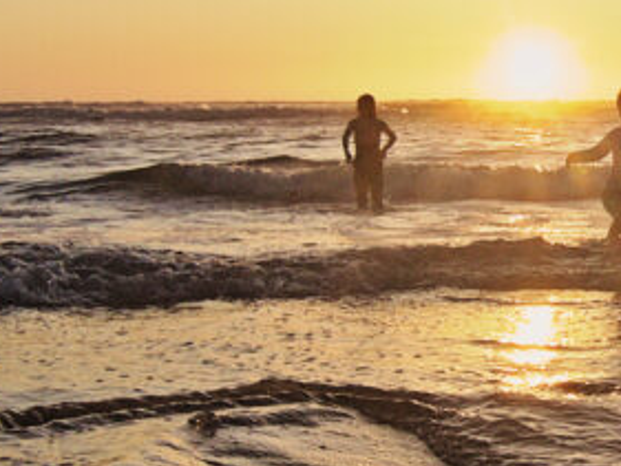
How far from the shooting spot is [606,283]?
25.8 ft

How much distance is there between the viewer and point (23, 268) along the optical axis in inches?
343

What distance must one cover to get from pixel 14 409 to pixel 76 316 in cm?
256

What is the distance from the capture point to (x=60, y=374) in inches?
218

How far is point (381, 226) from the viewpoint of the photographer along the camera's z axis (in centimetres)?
1401

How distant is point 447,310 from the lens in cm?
705

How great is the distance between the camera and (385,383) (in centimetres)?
512

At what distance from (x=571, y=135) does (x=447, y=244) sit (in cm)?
2900

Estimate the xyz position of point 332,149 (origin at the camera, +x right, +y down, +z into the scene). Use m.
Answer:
(0.44, -1.44, 31.63)

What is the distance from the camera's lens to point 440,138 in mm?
37459

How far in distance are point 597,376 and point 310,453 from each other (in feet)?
4.03

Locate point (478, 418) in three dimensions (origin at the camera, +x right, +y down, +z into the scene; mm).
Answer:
(419, 459, 4474)

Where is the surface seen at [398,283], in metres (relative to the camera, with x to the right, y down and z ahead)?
(0.41, 0.23, 8.21)

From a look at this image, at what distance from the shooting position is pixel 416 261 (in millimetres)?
9077

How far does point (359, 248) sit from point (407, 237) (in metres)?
1.99

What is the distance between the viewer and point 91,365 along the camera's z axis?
573 centimetres
